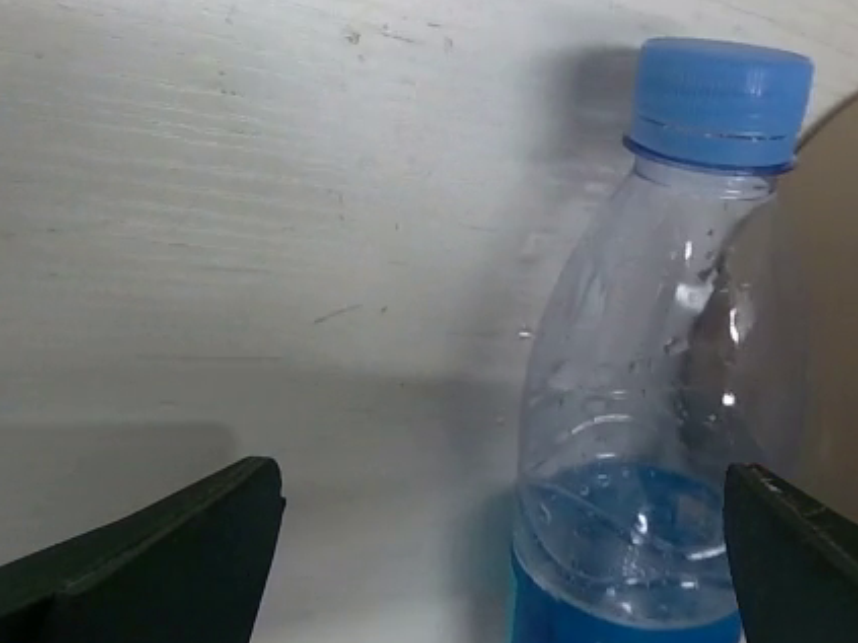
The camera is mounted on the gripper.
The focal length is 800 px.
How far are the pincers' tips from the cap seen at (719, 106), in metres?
0.078 metres.
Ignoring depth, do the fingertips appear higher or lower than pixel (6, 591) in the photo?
The fingertips are higher in the photo.
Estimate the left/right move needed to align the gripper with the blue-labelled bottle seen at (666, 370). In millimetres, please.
Looks like 34 millimetres to the right.
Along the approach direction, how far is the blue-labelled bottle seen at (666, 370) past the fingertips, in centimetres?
2.7 centimetres from the fingertips.
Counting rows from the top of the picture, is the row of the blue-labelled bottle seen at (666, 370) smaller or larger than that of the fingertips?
The row number is smaller for the blue-labelled bottle seen at (666, 370).
